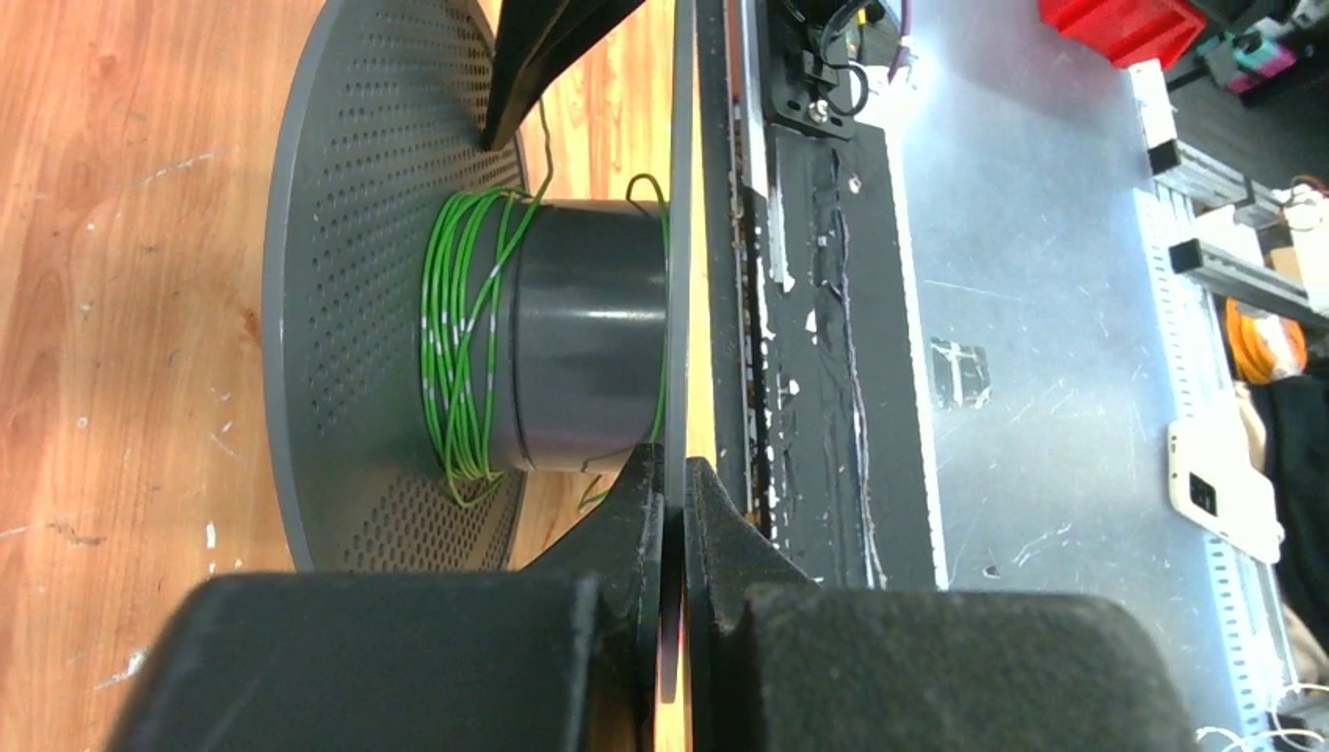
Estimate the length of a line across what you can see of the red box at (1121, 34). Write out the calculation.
Physical span ~ 12.6 cm
Endpoints: (1061, 34), (1198, 34)
Span in pixels = 1198 - 1061 = 137 px
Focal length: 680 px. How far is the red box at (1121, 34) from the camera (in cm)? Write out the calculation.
Depth = focal length * physical span / span in pixels = 680 * 12.6 / 137 = 62.5 cm
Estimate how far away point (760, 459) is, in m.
0.365
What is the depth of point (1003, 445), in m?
0.463
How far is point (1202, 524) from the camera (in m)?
0.566
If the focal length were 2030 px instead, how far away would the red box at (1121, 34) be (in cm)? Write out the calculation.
Depth = focal length * physical span / span in pixels = 2030 * 12.6 / 137 = 186.7 cm
